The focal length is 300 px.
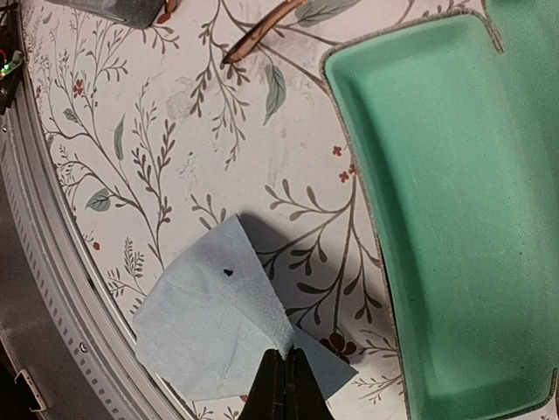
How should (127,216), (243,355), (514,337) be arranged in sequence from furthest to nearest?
(127,216) > (243,355) > (514,337)

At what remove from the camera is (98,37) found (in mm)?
167

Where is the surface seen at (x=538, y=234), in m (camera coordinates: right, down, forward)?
(0.099, 0.010, 0.085)

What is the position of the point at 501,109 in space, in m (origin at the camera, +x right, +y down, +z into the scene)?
(0.083, -0.037, 0.087)

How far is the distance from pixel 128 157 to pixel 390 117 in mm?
142

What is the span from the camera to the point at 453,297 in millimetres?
100

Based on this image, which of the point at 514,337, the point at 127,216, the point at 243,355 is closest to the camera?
the point at 514,337

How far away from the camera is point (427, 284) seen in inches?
4.07

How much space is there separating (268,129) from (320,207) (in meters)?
0.040

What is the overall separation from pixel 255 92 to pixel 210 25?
0.050 metres

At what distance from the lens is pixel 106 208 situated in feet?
0.561

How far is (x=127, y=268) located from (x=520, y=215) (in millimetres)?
206

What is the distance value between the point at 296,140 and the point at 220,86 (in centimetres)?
4.7

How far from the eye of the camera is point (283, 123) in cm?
12.1

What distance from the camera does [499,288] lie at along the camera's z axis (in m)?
0.092

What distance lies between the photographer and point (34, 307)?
0.249 meters

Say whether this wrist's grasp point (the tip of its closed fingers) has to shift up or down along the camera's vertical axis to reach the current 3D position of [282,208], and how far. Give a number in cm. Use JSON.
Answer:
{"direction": "up", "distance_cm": 5.2}

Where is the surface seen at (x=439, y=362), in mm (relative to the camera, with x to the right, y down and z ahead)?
(68, 66, 103)

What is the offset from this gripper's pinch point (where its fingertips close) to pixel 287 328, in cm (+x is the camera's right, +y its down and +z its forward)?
(0.1, -1.2, 0.2)

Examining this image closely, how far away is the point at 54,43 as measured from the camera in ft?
0.644

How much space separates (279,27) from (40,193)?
0.824 feet

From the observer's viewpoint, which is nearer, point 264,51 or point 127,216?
point 264,51

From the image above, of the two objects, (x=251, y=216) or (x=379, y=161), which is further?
(x=251, y=216)

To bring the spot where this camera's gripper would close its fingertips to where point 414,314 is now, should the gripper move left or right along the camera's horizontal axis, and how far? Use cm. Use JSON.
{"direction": "right", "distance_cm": 5.1}

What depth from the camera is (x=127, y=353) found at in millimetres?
182

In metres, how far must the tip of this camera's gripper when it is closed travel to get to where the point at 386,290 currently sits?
0.046

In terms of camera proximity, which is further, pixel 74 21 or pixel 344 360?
pixel 74 21
